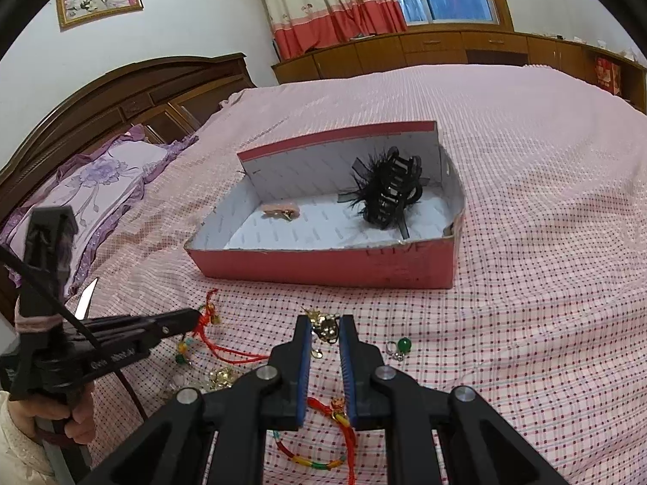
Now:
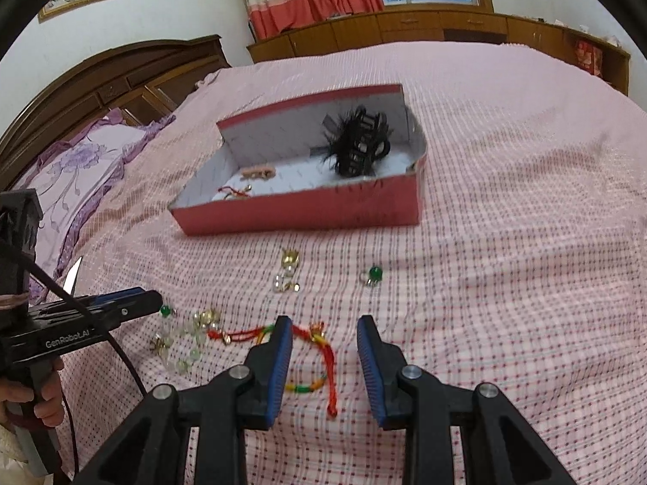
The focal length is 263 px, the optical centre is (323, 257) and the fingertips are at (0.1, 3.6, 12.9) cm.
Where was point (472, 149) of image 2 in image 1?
[508, 194]
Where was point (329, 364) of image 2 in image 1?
[350, 447]
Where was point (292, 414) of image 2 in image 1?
out of view
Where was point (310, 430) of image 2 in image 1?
out of view
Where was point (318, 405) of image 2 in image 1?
out of view
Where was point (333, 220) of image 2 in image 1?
[362, 280]
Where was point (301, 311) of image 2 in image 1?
[323, 384]
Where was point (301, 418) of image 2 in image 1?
out of view
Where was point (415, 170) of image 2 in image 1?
[453, 232]
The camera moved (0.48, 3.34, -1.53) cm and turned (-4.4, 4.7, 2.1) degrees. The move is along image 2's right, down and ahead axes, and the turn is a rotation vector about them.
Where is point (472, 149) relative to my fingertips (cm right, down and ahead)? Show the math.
In image 1: (508, 194)
Lens distortion: too large to triangulate
Depth by eye ~ 25.2 cm
Right of the camera ~ 17.4 cm
Down from the camera ~ -12.7 cm
From the fingertips = (right, down, depth) - fingertips = (17.4, -12.7, 25.2) - (0.1, 3.6, 12.9) = (17.3, -16.3, 12.3) cm
Between the fingers? no
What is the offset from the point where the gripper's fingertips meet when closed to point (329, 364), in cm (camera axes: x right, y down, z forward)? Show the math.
In image 1: (350, 447)
Lens distortion: too large to triangulate
Depth by eye ~ 13.8 cm
Right of the camera ~ 0.3 cm
Down from the camera ~ 6.0 cm
From the fingertips = (right, down, depth) - fingertips = (0.3, 6.0, 13.8) - (0.1, 3.6, 12.9) = (0.2, 2.4, 0.9) cm
Between the fingers? no
